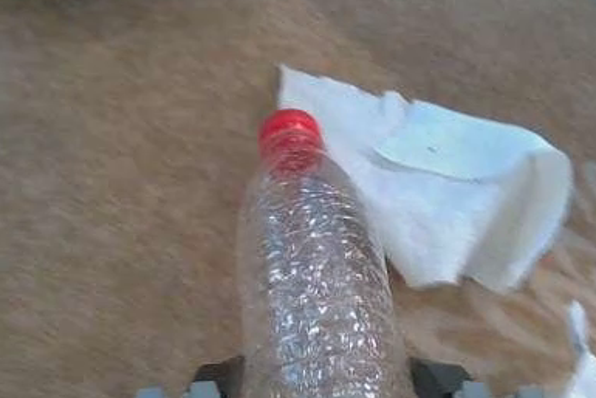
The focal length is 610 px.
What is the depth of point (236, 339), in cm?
26.3
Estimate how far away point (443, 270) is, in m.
0.293
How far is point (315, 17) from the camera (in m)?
0.473
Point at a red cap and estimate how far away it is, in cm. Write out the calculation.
Location: (284, 121)
Opposite edges: (259, 134), (318, 126)
Size in pixels = √((318 - 259)² + (134 - 126)²) = 60 px
Actual size ≈ 3.0 cm
Distance = focal length × actual size / size in pixels = 610 × 3.0 / 60 = 30.5 cm
